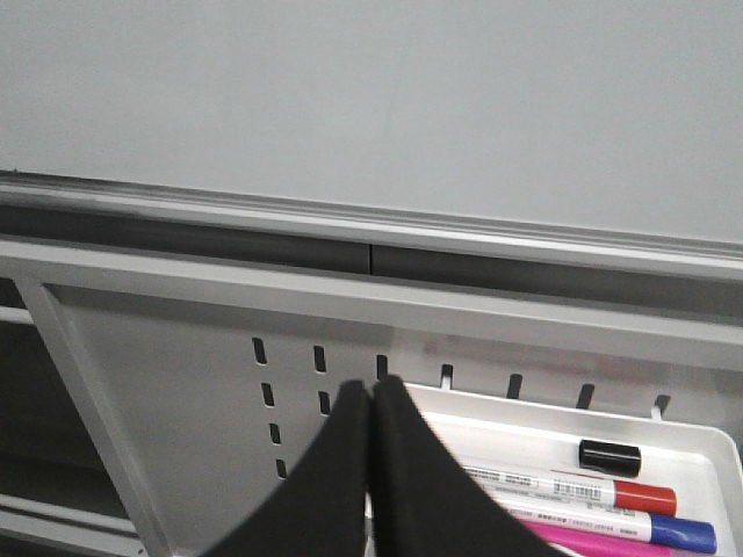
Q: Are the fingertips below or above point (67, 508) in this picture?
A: Above
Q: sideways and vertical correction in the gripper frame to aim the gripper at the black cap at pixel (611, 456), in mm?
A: Right 135 mm / down 144 mm
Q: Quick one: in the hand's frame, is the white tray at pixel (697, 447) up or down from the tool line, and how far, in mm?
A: Down 138 mm
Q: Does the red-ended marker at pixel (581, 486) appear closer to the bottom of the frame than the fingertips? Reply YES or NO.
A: YES
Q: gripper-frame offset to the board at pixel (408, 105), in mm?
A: Right 15 mm / up 50 mm / forward 150 mm
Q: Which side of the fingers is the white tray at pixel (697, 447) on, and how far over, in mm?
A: Right 183 mm
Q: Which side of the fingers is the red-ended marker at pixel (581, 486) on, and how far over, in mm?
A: Right 113 mm
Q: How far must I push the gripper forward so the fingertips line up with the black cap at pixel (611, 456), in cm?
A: Around 16.5 cm
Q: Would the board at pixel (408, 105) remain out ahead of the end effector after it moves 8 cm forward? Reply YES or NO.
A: YES
